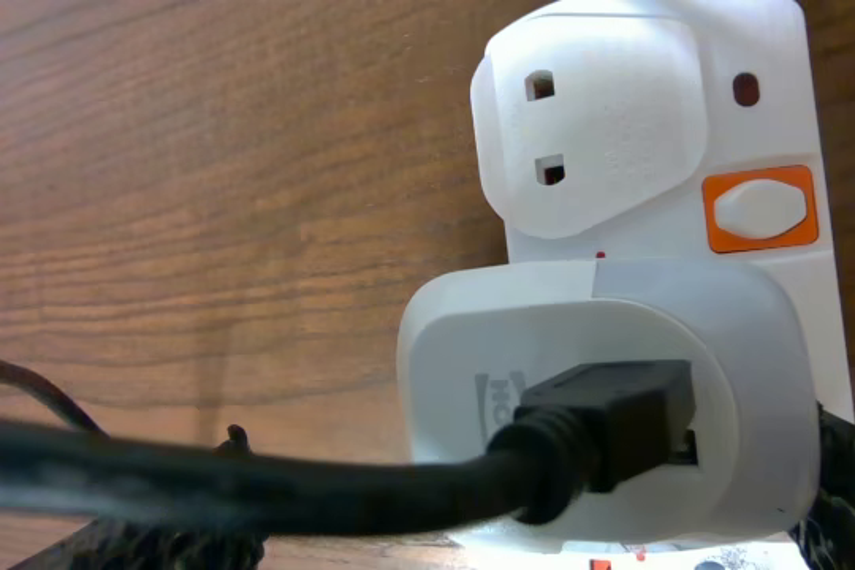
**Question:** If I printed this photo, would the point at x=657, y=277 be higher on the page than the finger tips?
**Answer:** yes

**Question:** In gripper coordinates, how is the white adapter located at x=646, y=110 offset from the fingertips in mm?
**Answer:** 29 right, 60 up, 34 forward

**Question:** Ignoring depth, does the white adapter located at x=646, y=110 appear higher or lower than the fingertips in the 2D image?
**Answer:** higher

